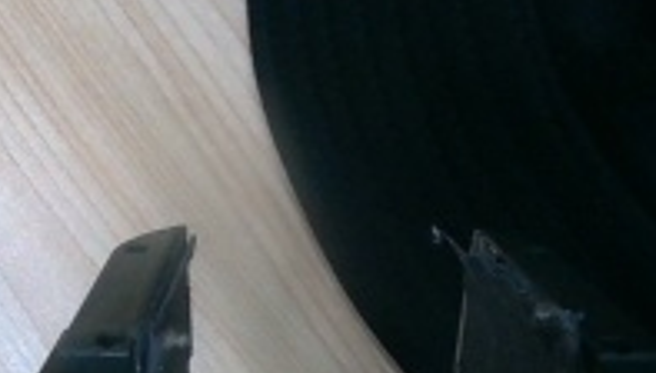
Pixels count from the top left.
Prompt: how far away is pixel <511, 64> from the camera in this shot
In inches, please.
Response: 7.2 in

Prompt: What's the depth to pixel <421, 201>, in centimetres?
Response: 18.3 cm

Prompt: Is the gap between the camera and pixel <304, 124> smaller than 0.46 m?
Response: yes

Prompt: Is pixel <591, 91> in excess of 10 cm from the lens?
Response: yes

